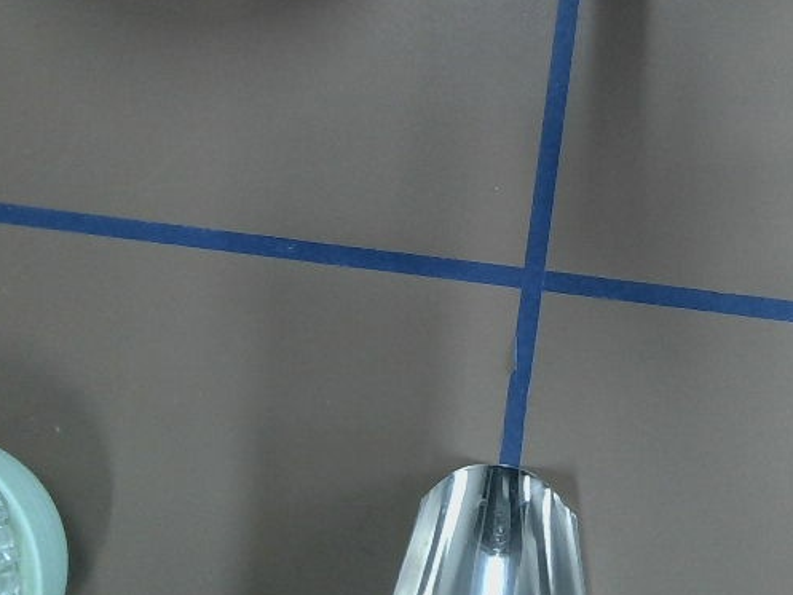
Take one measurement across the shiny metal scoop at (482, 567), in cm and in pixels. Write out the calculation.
Real size ≈ 8.1 cm
Endpoints: (402, 567), (581, 567)
Size in the image = 581 - 402 = 179 px
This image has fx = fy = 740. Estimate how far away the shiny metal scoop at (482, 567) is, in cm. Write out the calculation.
Distance = focal length × real size / size in the image = 740 × 8.1 / 179 = 33.5 cm
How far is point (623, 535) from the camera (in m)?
0.347
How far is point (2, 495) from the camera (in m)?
0.310
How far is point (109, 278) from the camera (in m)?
0.359
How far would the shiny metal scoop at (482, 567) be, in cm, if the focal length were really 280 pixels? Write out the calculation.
Distance = focal length × real size / size in the image = 280 × 8.1 / 179 = 12.7 cm
